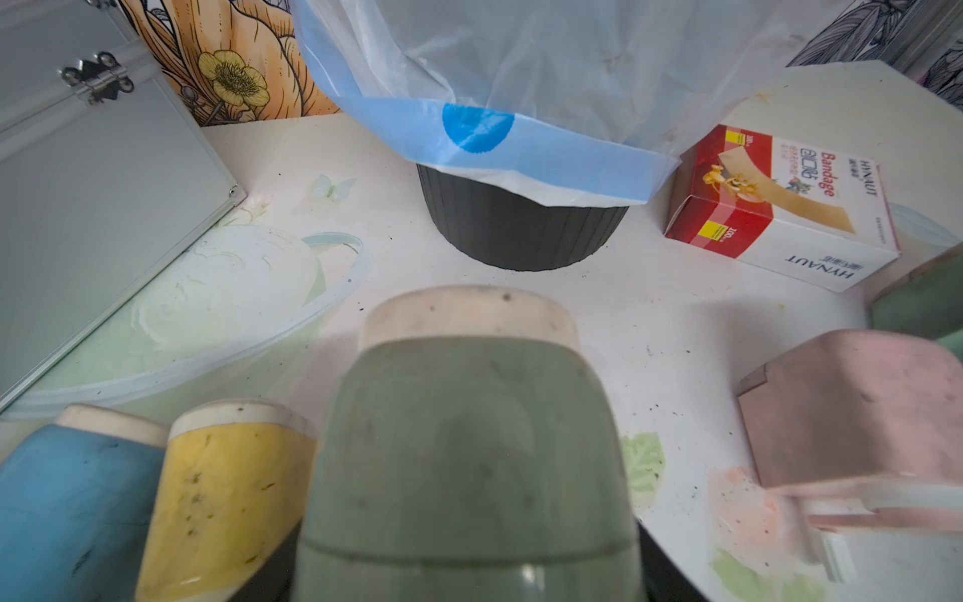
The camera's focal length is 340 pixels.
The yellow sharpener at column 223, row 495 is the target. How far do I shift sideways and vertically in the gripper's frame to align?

You'd move 91 mm left and 31 mm down.

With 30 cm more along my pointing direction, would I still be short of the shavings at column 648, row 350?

No.

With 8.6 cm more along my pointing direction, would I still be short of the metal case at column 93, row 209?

Yes.

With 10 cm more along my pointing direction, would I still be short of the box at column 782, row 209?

Yes.

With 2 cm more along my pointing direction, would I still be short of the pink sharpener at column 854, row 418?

Yes.

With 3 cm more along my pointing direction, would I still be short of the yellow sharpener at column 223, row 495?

No.

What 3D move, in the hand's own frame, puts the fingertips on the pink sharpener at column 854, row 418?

Go 166 mm right, 24 mm down and 45 mm forward.

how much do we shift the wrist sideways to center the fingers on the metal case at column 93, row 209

About 258 mm left, I think.

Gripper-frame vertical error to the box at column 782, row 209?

The up/down move of the end effector in its own frame that lines it up with the box at column 782, row 209 is 26 mm up.

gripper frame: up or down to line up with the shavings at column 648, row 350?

For pointing at the shavings at column 648, row 350, the required vertical shift in the tool frame is down.

